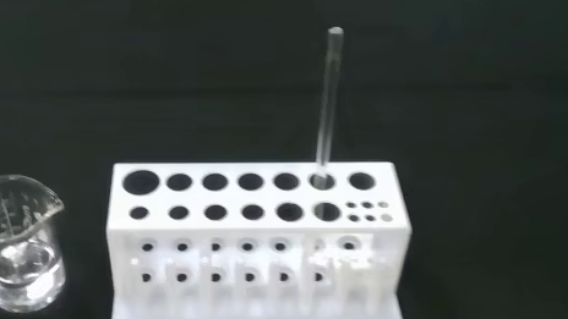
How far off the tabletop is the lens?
The camera is at 20.4 inches.
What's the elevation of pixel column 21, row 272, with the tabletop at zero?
Its height is 1.9 inches.
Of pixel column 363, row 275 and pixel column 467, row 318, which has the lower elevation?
It's pixel column 467, row 318.
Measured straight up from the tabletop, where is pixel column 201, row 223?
Its height is 3.5 inches.
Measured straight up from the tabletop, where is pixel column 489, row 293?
It's 0.0 inches up.
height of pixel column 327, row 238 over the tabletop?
Its height is 2.7 inches.
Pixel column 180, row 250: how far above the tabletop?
Its height is 1.4 inches.
